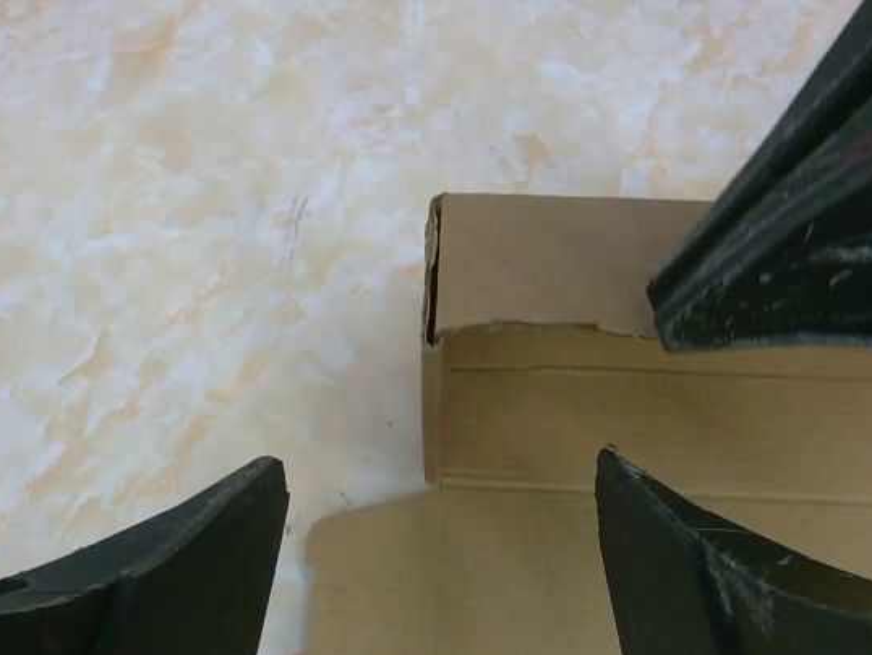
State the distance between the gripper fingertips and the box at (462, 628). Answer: 9.5 cm
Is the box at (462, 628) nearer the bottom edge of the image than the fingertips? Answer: yes
